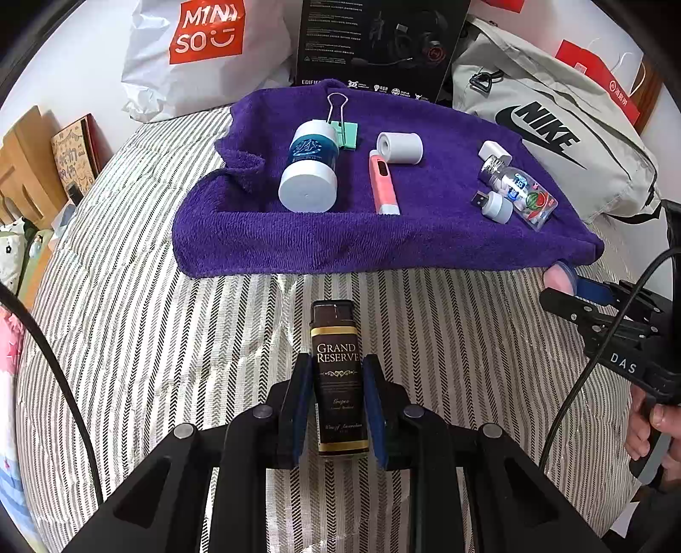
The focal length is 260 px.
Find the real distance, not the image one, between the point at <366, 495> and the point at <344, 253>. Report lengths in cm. ~12.4 centimetres
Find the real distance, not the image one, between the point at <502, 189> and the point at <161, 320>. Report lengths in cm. ~28.4 centimetres
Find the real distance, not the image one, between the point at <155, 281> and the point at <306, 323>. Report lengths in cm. ~10.0 centimetres
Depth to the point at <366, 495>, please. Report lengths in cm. It's 9.7 centimetres away.
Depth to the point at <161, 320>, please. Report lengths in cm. It's 12.5 centimetres away.
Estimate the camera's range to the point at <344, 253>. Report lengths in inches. The camera is 5.4 inches from the point at <344, 253>.
